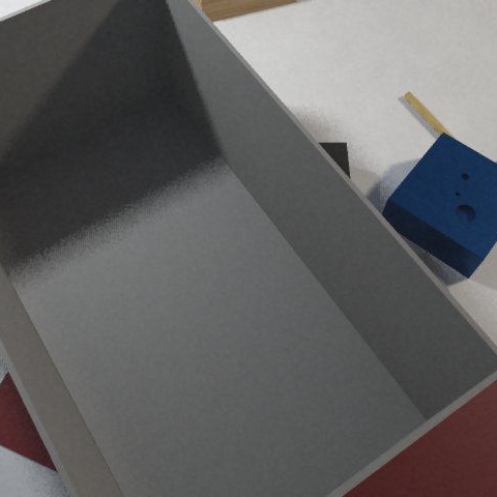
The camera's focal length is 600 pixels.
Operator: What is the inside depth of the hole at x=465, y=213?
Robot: 5 mm
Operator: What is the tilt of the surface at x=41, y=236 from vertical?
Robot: 90 degrees
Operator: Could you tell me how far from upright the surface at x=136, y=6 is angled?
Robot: 0 degrees
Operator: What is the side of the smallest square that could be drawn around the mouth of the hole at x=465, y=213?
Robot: 17 mm
